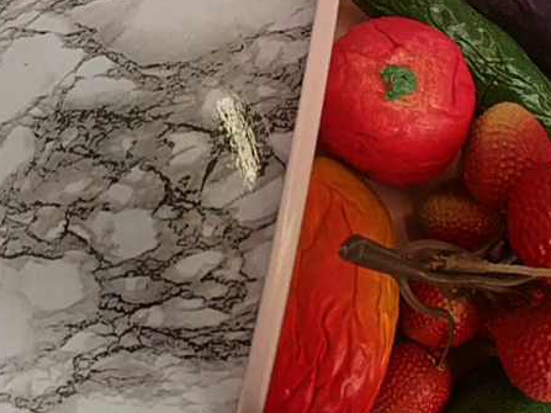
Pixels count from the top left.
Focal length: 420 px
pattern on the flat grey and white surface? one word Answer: Marbled
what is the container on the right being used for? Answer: Holding produce
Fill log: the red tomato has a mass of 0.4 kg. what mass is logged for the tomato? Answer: 0.4 kg
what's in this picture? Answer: A container of what look like artificial fruits and vegetables, including a red tomato and bumpy red lychee-like fruits, next to a grey and white marbled surface.
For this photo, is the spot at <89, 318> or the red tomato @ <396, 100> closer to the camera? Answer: The red tomato @ <396, 100>.
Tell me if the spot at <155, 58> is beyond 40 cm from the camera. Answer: Nope.
